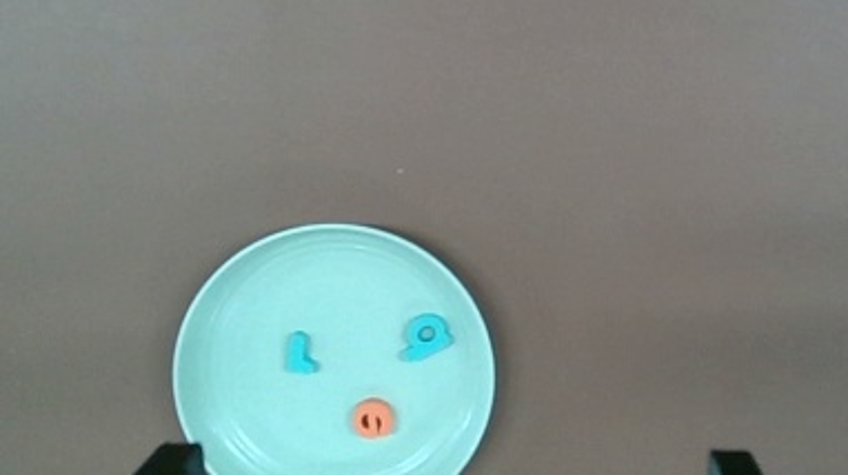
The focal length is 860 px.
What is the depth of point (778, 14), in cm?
54.4
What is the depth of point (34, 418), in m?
0.56
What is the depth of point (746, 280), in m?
0.56
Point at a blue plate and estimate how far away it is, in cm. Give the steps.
Location: (334, 358)
Edge pixels: (174, 377), (493, 377)
Apparent size = 493 - 174 = 319 px
Actual size ≈ 19.8 cm
Distance from the camera = focal length · actual size / apparent size = 860 · 19.8 / 319 = 53.4 cm
